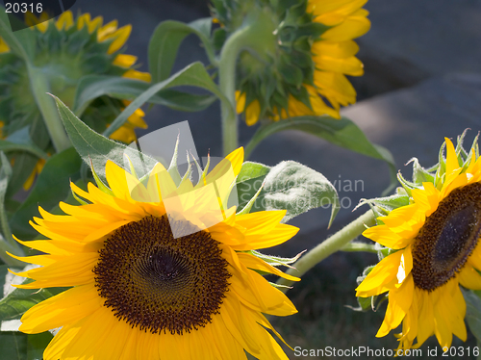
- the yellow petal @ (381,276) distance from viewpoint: 41 cm.
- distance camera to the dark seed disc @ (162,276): 42 cm.
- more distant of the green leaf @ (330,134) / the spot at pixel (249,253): The green leaf @ (330,134).
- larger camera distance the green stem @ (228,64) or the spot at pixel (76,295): The green stem @ (228,64).
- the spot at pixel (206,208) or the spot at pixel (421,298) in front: The spot at pixel (206,208).
